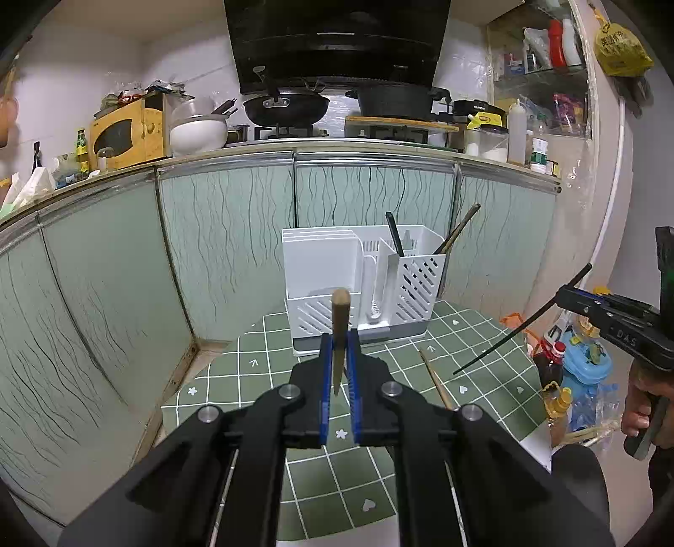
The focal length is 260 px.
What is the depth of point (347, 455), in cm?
25.3
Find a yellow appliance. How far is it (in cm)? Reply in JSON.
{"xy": [137, 130], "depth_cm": 65.3}
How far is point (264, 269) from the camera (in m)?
0.78
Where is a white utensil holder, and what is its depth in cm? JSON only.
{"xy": [394, 291], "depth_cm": 37.7}
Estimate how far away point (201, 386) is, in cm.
32.1
